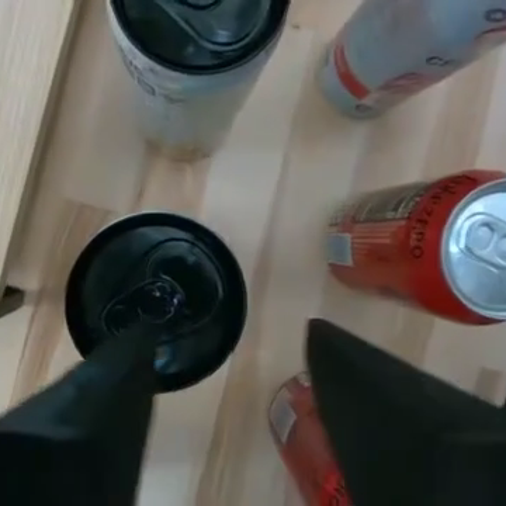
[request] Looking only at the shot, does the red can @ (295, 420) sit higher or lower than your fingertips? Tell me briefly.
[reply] In the shot, the red can @ (295, 420) appears lower than the fingertips.
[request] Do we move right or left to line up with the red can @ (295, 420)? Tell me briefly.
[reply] That's right.
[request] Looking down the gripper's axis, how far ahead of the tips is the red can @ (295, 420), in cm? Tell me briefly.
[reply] Around 10 cm to go.
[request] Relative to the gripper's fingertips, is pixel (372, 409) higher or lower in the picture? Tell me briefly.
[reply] In the picture, pixel (372, 409) appears lower than the gripper's fingertips.
